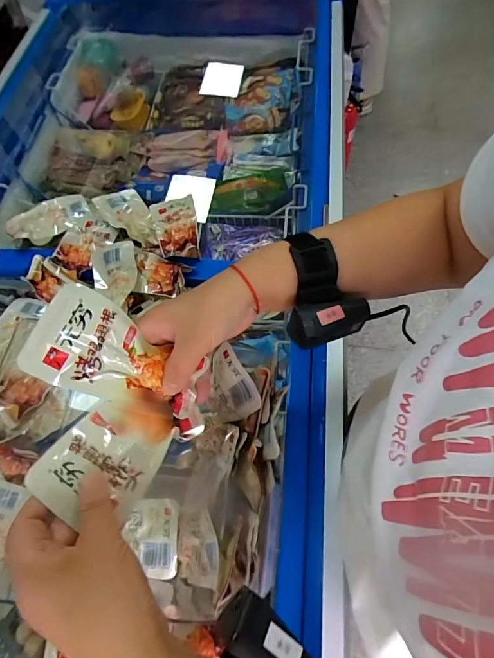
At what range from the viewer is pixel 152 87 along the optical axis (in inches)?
41.75

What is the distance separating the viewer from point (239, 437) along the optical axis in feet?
1.20

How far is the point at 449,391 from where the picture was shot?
20.2cm

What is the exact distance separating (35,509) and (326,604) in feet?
1.07

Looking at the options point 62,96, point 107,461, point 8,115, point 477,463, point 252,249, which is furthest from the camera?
point 8,115

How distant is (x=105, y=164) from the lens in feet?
2.87

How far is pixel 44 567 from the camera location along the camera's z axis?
223mm

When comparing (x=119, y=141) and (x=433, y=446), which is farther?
(x=119, y=141)

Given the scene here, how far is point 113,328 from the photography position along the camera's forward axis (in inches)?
11.87

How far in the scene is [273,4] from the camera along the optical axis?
0.90 meters

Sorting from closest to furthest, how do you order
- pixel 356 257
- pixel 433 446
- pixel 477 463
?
1. pixel 477 463
2. pixel 433 446
3. pixel 356 257

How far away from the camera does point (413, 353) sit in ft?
0.76

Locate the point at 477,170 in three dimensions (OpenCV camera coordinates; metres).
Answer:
(0.179, -0.123, 0.289)

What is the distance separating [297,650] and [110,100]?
44.64 inches

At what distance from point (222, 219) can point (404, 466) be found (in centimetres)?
70.1

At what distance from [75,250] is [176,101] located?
59.3cm

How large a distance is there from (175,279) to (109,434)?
30.9 cm

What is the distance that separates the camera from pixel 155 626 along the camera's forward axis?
0.693 feet

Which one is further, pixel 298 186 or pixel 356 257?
pixel 298 186

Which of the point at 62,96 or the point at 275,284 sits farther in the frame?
the point at 62,96

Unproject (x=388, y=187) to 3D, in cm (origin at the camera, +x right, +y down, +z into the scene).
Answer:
(63.1, -63.1, 166.1)

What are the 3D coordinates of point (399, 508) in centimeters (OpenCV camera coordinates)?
(9.4, 11.0, 23.1)

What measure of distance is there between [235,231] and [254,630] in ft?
2.39
